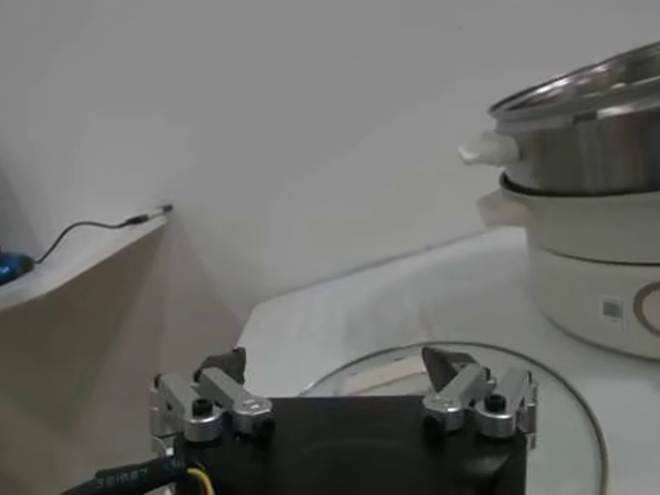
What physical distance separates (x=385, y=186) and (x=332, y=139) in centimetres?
11.7

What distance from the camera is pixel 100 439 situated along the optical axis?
3.037 ft

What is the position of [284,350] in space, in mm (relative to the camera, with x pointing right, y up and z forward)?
(-62, -137, 588)

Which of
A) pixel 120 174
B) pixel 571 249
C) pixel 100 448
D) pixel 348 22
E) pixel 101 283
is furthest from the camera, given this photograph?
pixel 100 448

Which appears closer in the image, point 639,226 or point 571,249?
point 639,226

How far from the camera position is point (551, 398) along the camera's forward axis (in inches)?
14.10

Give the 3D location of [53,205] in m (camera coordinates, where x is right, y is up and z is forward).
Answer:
(-0.510, 0.078, 0.787)

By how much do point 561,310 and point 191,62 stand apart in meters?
0.635

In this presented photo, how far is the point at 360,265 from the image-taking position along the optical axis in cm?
78.5

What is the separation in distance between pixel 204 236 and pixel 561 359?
23.29 inches

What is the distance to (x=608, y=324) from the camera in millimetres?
369

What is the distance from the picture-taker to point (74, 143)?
75.3 cm

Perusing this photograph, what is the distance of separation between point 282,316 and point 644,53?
56.3 centimetres

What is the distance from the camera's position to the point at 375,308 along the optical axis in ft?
2.033

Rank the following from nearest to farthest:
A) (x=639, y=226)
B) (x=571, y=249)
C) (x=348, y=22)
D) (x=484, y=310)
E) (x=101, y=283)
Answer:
(x=639, y=226), (x=571, y=249), (x=484, y=310), (x=348, y=22), (x=101, y=283)

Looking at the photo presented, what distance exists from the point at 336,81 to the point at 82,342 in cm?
69.8

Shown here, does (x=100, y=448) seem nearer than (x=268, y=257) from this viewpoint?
No

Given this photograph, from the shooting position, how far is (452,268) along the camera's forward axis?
667 millimetres

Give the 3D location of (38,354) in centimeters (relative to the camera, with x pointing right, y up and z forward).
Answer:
(-60.1, -22.0, 87.5)

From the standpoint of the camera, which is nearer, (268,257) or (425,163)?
(425,163)

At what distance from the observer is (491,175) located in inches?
28.72

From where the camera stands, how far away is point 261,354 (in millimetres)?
597

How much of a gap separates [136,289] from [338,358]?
1.589 ft
